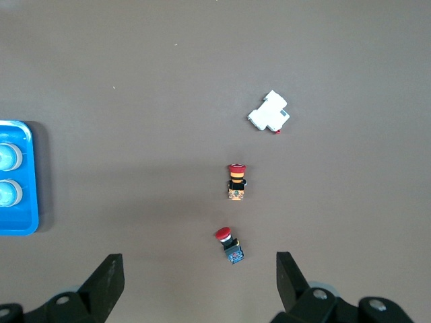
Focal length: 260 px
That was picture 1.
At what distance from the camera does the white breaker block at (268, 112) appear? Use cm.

53.9 centimeters

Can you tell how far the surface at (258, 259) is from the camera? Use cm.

61.8 centimeters

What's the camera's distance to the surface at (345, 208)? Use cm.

59.7 centimeters

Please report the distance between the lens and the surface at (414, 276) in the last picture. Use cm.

61.4 centimeters

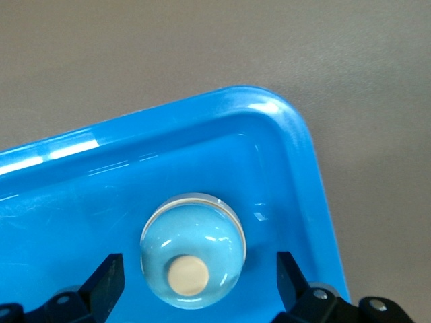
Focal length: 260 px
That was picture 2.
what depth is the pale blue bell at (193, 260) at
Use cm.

12.4 centimeters

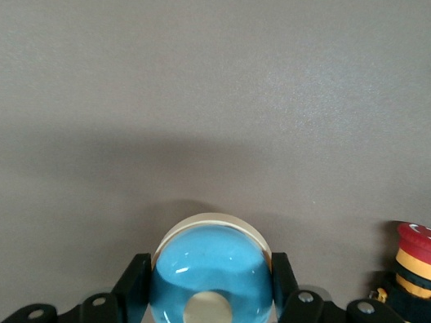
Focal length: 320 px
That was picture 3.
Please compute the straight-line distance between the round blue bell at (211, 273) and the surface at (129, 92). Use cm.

12.5 centimeters

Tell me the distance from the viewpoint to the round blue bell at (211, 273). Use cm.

13.1 centimeters

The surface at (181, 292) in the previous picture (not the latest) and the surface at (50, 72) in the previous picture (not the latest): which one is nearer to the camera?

The surface at (181, 292) in the previous picture (not the latest)

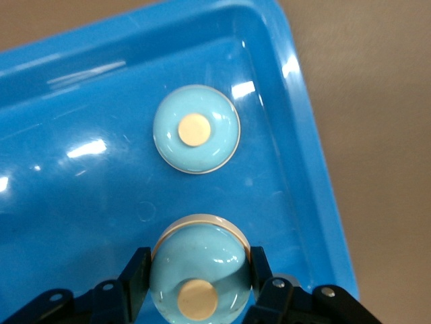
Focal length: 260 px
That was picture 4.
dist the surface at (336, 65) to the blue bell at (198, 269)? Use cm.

17.6 centimeters

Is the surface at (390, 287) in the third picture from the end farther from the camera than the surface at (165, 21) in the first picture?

Nope

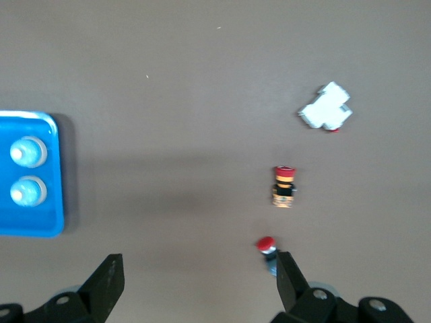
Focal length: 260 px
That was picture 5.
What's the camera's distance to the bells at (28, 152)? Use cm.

51.8 centimeters

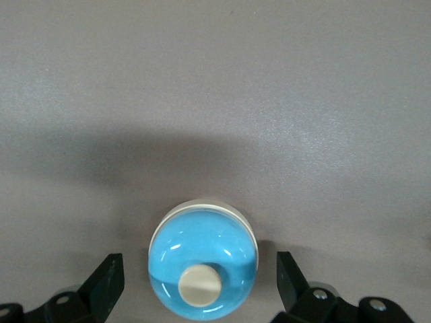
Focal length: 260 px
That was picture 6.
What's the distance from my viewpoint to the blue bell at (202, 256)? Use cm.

11.9 centimeters

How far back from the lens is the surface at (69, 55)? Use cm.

15.0 centimeters

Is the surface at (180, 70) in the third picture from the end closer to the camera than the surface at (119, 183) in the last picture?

Nope

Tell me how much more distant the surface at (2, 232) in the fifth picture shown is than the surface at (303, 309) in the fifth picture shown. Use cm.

47.2 centimeters

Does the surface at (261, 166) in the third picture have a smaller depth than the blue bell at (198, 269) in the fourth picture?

Nope

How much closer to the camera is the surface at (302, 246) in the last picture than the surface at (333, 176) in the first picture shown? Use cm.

43.3 centimeters

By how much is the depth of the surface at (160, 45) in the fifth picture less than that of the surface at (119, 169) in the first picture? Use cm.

9.8 centimeters

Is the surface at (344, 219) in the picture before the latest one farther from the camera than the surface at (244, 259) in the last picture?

Yep

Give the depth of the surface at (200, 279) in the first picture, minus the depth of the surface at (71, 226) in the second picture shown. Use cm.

46.4 centimeters

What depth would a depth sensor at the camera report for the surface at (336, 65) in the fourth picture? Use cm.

19.8 centimeters

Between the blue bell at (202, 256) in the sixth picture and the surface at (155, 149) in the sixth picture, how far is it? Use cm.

6.8 centimeters

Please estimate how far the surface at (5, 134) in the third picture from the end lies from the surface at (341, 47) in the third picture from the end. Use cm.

26.5 centimeters

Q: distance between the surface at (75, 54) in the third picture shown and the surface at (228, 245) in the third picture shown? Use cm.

15.4 centimeters

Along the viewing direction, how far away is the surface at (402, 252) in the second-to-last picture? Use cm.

52.2 centimeters

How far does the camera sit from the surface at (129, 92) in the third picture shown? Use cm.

20.1 centimeters

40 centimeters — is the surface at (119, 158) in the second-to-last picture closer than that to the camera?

Nope

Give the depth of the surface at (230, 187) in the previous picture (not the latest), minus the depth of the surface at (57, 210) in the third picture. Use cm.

31.9 centimeters

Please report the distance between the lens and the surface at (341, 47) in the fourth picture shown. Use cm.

19.7 centimeters

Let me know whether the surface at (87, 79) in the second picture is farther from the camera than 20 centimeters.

Nope

